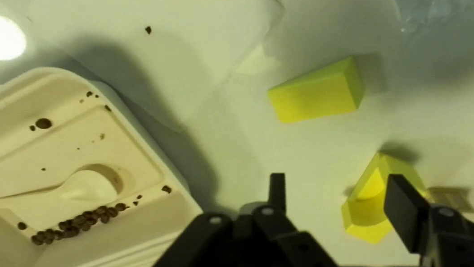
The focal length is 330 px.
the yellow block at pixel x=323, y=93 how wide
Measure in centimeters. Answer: 3.0 cm
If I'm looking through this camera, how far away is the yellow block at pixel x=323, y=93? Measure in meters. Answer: 0.217 m
